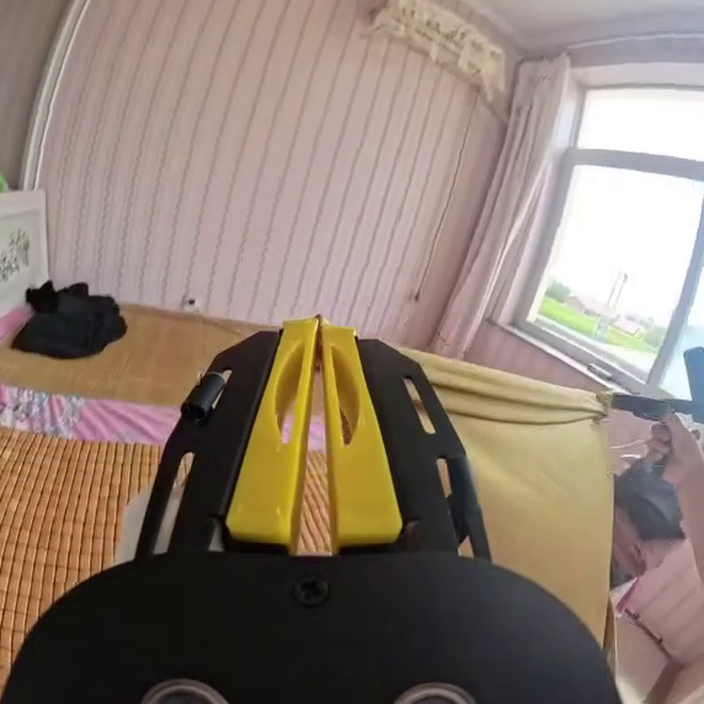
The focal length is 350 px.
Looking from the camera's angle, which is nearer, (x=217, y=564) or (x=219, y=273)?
(x=217, y=564)

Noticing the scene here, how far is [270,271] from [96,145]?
1255 millimetres

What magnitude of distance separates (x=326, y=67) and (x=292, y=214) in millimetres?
916

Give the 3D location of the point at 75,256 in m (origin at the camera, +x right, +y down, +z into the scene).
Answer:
(-1.550, -0.507, 1.504)

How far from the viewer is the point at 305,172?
181.5 centimetres

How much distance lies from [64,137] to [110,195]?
43.9 cm

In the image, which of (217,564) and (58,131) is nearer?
(217,564)

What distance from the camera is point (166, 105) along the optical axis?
1349mm

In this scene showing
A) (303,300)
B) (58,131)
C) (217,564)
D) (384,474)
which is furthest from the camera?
(303,300)

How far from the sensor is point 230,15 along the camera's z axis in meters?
1.220

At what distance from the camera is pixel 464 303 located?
8.139ft

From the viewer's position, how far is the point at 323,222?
6.563 ft

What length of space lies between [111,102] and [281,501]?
7.008 feet

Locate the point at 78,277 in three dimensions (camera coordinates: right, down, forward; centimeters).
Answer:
(-156.2, -39.6, 155.8)

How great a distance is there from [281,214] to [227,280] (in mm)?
503

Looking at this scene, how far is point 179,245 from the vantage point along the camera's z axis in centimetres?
172.8

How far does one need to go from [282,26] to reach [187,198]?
113.8 centimetres

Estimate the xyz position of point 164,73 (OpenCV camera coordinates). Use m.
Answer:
(-0.965, -1.443, 1.257)

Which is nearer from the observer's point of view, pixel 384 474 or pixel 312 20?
pixel 384 474

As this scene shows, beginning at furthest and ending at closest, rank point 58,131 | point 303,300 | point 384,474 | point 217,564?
point 303,300 > point 58,131 > point 384,474 > point 217,564

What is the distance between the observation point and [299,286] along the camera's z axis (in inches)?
84.31

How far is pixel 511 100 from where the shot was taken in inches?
79.52

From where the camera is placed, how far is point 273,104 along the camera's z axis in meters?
1.560
